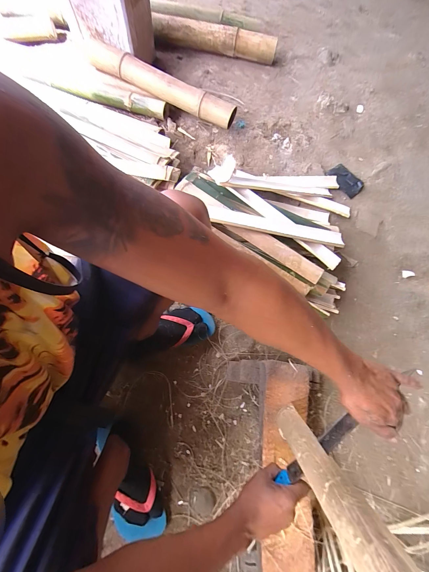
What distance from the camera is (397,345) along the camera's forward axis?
0.773 m

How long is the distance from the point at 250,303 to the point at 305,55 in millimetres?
1514

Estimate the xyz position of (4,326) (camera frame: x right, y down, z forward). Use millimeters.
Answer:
(-174, 34, 215)

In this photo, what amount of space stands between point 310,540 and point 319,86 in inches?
64.39

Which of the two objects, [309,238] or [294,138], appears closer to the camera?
[309,238]

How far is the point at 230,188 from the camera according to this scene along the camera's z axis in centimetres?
73.1

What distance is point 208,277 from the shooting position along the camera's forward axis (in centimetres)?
23.6

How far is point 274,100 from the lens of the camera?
1.132 metres

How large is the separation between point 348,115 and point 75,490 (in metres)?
1.489

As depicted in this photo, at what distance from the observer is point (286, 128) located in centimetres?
103.4

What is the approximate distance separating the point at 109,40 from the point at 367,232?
3.877ft

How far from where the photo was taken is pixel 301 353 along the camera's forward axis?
1.056ft

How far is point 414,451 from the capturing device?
2.258 feet

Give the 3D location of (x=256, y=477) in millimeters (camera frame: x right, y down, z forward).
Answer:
(69, 318, 429)

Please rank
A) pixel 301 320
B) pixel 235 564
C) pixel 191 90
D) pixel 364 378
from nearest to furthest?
pixel 301 320, pixel 364 378, pixel 235 564, pixel 191 90

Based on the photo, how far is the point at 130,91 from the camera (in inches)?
39.02

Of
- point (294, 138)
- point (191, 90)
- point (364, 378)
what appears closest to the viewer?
point (364, 378)

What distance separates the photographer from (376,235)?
2.913 feet

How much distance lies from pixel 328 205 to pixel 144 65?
0.819 metres

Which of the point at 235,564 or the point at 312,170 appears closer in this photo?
the point at 235,564

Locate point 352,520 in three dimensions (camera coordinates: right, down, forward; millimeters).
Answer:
(163, 278, 305)

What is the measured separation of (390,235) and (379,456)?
26.89 inches

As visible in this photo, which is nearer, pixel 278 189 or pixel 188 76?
pixel 278 189
